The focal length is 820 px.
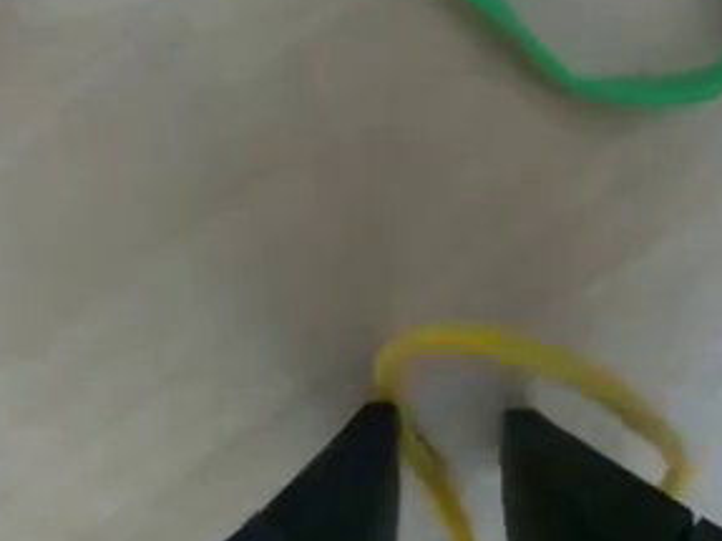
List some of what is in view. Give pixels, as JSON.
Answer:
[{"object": "yellow rubber band", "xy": [542, 383]}]

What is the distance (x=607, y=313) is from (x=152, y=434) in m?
0.05

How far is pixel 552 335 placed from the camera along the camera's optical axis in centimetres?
9.0

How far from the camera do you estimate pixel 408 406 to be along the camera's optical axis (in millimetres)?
93

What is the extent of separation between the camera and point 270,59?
80mm

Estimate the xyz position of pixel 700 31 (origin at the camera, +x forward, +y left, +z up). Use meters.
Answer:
(0.079, -0.032, 0.023)

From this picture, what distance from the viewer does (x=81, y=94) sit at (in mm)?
81

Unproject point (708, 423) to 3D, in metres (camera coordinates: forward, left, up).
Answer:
(0.094, -0.040, -0.018)

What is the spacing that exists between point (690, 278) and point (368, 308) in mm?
35

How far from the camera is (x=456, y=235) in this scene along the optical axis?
0.09 metres

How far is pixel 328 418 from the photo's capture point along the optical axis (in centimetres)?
9.4

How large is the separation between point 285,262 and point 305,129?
14mm

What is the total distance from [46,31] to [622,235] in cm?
6.2

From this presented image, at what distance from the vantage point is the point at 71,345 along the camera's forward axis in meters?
0.09

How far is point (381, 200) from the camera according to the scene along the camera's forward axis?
0.09 metres
